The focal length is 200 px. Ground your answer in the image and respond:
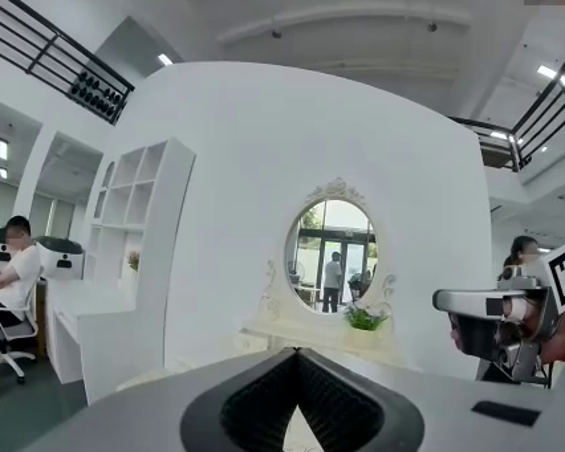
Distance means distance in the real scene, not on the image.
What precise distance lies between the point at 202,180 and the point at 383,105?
131.1 cm

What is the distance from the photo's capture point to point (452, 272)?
2.386ft

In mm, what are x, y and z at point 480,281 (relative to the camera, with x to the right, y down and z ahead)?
(944, 244, 668)

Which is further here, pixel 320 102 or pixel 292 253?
pixel 320 102

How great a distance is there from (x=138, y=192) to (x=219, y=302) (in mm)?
1004

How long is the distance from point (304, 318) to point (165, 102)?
8.579 ft

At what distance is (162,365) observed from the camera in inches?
45.77

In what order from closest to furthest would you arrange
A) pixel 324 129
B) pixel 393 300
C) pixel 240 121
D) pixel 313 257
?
1. pixel 393 300
2. pixel 313 257
3. pixel 324 129
4. pixel 240 121

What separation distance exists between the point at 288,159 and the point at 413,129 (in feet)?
2.479

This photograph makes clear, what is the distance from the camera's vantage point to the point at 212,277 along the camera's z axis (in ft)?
3.839

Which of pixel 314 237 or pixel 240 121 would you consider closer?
pixel 314 237

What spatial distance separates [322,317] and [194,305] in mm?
830

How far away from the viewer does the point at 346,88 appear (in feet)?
3.920

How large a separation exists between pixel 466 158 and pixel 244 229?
1.338 metres

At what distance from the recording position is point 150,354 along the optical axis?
3.590ft

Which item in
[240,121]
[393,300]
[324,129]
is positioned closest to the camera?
[393,300]

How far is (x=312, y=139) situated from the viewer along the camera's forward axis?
1153mm

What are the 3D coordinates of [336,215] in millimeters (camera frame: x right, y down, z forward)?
(273, -57, 998)

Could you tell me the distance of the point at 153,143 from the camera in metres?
1.353

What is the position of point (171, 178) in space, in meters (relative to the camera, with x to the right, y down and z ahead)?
(-0.775, -0.344, 1.325)

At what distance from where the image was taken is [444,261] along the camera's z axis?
752 millimetres

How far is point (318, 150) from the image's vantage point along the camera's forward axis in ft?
3.666

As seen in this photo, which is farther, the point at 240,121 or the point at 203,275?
the point at 240,121
